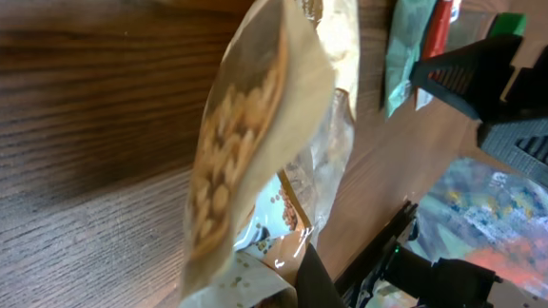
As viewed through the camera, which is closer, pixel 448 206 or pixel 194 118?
pixel 194 118

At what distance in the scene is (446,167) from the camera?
0.82 m

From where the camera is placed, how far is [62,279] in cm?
13.3

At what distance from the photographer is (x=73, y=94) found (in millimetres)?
112

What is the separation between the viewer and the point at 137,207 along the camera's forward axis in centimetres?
15.0

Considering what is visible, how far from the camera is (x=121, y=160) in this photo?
135 millimetres

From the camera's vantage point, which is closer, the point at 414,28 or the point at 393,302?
the point at 414,28

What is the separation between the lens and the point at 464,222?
1.01 metres

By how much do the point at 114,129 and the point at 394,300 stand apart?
47.0 centimetres

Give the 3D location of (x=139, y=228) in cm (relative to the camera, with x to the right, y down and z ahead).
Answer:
(-6.8, 3.8, 15.5)

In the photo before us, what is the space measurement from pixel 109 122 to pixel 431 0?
0.29 meters

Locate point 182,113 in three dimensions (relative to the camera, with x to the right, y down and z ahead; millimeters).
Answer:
(-45, -20, 151)

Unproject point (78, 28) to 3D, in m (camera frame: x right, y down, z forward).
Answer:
(-0.069, -0.044, 0.106)

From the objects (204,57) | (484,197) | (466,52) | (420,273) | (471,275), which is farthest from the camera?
(484,197)

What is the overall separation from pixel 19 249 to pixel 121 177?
0.147 feet

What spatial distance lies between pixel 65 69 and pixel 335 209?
29.0 centimetres

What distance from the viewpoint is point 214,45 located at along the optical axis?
151mm

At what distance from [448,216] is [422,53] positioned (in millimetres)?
895

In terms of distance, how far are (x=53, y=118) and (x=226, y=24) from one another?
0.09 m

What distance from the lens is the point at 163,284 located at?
0.598 feet

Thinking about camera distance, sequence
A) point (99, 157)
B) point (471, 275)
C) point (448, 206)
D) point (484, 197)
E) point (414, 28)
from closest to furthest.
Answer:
point (99, 157)
point (414, 28)
point (471, 275)
point (484, 197)
point (448, 206)

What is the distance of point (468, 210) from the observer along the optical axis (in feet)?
3.24

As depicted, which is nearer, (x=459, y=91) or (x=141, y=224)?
(x=141, y=224)
